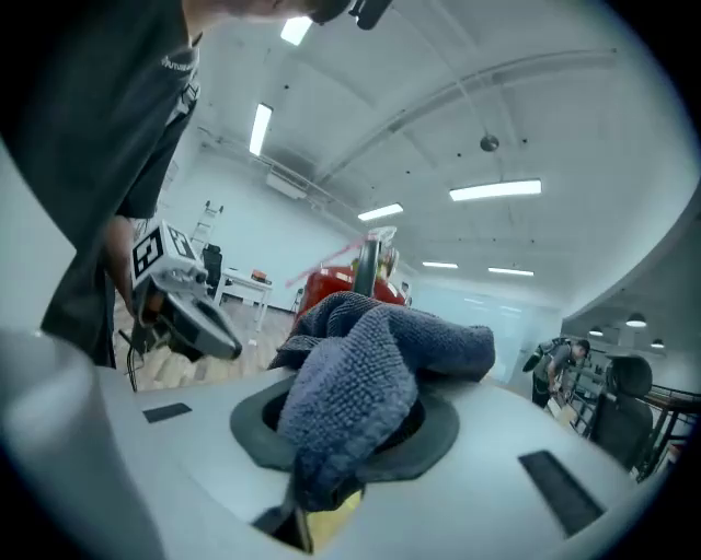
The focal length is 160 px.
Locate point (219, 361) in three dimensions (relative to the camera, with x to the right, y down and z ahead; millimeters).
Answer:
(-1308, 865, 1350)

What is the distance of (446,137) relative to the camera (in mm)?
1824

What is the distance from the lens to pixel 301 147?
2.766 metres

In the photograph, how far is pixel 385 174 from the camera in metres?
3.184

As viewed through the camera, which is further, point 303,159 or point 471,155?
point 303,159

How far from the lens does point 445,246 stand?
538.8cm

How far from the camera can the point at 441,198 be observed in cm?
322.6

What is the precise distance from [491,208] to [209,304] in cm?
445.6

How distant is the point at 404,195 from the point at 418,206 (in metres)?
0.504

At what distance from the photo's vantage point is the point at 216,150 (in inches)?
111.51

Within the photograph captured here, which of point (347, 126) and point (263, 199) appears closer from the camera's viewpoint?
point (347, 126)

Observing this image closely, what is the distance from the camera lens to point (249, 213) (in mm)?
3563

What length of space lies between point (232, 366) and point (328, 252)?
380.2 centimetres

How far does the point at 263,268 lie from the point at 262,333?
1942mm

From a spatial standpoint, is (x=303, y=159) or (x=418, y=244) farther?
(x=418, y=244)

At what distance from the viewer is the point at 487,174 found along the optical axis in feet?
6.791

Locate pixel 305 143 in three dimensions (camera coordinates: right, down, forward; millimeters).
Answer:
(-817, -2601, 2664)
